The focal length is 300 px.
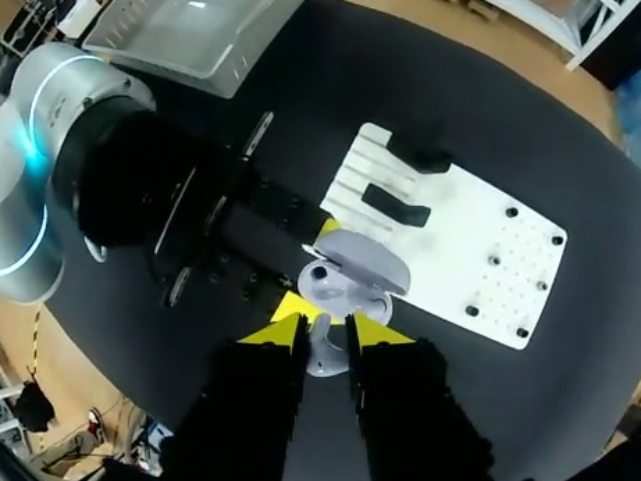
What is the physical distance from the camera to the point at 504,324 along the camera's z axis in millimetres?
281

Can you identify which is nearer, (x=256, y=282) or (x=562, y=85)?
(x=256, y=282)

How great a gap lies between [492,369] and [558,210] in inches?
8.45

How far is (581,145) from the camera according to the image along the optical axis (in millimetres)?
280

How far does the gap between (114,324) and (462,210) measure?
47.4 centimetres

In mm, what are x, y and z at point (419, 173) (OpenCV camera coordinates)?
(106, -71, 298)

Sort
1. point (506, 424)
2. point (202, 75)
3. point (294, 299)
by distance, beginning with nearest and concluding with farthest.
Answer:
1. point (294, 299)
2. point (202, 75)
3. point (506, 424)

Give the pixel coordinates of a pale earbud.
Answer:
[326, 355]

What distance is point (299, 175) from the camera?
1.039ft

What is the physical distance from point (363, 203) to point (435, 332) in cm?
16.3

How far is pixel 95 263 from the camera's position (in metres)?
0.338

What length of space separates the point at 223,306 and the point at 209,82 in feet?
0.835

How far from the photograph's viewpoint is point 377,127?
30.4 cm

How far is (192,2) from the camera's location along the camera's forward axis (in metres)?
0.354

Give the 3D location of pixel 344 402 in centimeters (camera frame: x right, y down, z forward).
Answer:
(2.4, 18.7, 30.0)

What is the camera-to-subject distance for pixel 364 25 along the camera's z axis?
0.321 m

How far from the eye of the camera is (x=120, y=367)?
1.081 feet

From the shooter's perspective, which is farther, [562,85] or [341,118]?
[562,85]
